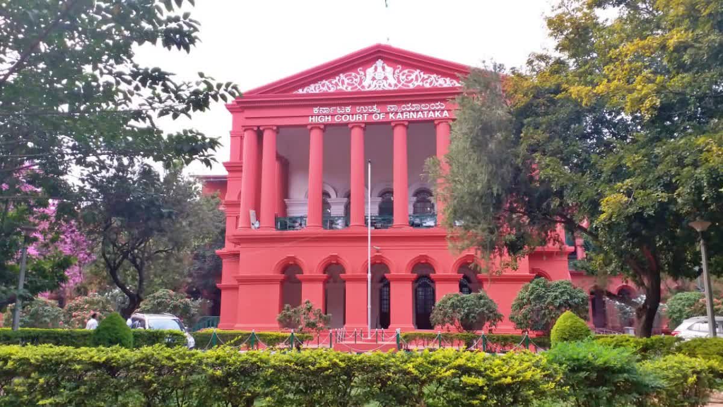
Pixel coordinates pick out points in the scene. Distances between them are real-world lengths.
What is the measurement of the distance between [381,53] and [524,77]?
11.8m

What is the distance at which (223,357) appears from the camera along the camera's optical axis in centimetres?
677

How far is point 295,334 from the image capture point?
19.5m

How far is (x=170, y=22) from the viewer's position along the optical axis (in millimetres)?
7570

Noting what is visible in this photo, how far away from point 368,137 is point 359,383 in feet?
77.9

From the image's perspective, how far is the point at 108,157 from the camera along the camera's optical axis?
10164 millimetres

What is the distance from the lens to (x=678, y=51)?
11.2m

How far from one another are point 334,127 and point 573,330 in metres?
18.1

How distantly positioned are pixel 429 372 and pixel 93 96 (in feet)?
20.0

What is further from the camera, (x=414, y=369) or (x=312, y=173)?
(x=312, y=173)

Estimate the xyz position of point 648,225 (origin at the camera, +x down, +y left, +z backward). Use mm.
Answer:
(470, -6059, -11938)

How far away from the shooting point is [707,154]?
9781 millimetres

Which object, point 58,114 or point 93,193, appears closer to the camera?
point 58,114

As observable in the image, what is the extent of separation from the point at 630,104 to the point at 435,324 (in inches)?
502

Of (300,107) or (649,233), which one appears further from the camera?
(300,107)

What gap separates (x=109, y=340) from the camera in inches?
523

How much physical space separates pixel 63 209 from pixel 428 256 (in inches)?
669

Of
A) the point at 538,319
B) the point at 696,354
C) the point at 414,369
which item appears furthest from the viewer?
the point at 538,319

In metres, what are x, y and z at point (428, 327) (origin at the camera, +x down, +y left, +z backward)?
(6.03, -3.25, -27.62)

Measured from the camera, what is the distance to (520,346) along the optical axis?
62.7 feet

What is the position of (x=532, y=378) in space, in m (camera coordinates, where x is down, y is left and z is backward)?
(1.95, -1.91, -6.29)

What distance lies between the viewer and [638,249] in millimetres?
13523

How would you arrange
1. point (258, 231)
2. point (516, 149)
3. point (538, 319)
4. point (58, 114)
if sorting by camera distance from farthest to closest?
1. point (258, 231)
2. point (538, 319)
3. point (516, 149)
4. point (58, 114)
